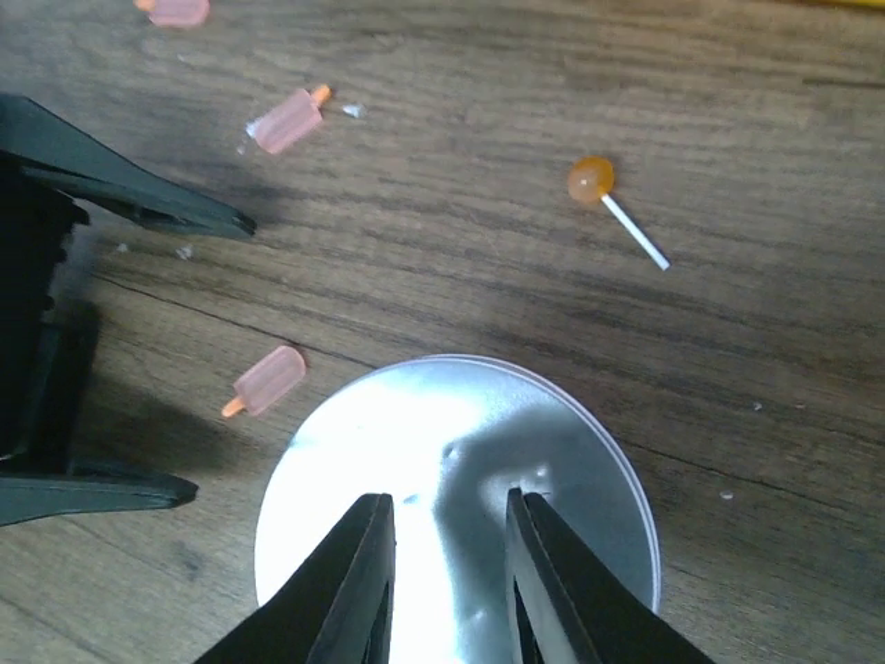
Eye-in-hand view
Would a robot that believes the pink popsicle-shaped candy @ (x=266, y=383) is further right than the orange lollipop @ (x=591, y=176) in this view be mistaken?
Answer: Yes.
In an upside-down mirrored copy of this picture, flipped only top to bottom, which half holds the pink popsicle-shaped candy @ (x=266, y=383): right or left?
Answer: Left.
If the robot grabbed at the view's centre and missed the orange lollipop, which way should the next attempt move, left or right?
Answer: Right.
